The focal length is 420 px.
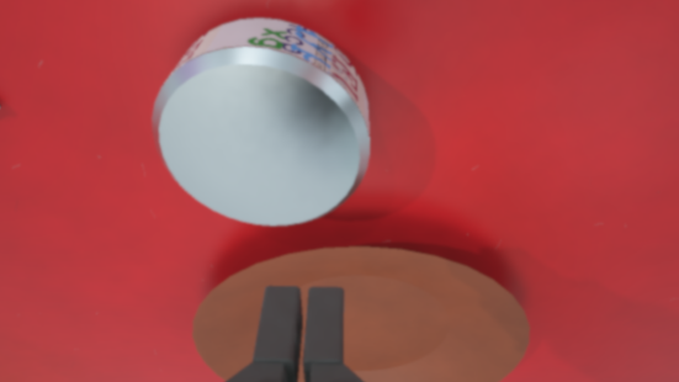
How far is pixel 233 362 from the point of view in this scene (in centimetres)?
31.8

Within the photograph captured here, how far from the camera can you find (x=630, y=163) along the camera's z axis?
20.3cm

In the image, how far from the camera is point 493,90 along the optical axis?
0.588 feet

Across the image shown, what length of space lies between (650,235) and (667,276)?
0.05m

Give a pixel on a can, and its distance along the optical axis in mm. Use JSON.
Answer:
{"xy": [264, 122], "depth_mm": 152}

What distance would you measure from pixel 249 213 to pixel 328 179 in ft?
0.13

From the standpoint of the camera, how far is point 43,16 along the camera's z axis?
16.4 centimetres

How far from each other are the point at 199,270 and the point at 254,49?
176 mm

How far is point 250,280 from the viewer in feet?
0.81

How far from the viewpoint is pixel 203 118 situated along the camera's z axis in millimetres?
152

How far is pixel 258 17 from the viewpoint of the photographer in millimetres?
158

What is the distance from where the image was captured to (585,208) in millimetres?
224

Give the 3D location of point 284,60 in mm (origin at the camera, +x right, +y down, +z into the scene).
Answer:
(-19, -43, 138)

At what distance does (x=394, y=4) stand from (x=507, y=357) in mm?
253

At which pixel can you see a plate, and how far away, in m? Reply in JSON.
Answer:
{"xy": [388, 322], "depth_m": 0.298}

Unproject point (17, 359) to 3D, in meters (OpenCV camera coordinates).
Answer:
(-0.277, 0.145, 0.361)
